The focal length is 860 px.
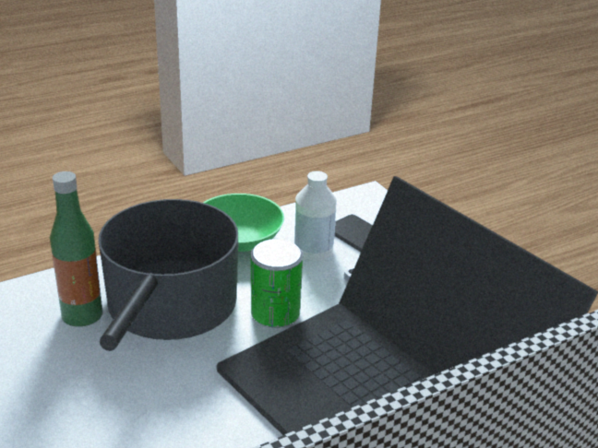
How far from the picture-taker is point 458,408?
0.785 meters

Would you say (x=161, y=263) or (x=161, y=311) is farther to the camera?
(x=161, y=263)

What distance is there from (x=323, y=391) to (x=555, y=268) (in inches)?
13.12

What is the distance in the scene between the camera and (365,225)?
1477 millimetres

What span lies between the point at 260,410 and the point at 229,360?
99mm

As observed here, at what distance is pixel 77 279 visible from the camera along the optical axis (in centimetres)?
119.3

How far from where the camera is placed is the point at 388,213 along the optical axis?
1236 millimetres

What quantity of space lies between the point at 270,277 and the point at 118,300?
21.8 cm

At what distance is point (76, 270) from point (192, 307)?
0.549ft

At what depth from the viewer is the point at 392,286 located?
1221mm

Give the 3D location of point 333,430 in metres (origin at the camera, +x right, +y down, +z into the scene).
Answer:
(0.029, 0.172, 0.713)

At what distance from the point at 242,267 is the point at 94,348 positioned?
11.09 inches

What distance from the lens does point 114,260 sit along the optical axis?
130.3 cm

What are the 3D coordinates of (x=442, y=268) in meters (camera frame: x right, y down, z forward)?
(0.194, 0.060, 1.165)

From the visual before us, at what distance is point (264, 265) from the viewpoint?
1.195 m

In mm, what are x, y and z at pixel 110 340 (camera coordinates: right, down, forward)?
(-221, 136, 1006)

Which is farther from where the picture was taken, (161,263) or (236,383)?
(161,263)

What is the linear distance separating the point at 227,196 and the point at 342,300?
31.3cm

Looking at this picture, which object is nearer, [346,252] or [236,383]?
[236,383]

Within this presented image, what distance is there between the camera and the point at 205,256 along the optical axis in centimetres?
136.3

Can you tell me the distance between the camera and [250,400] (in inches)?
43.81
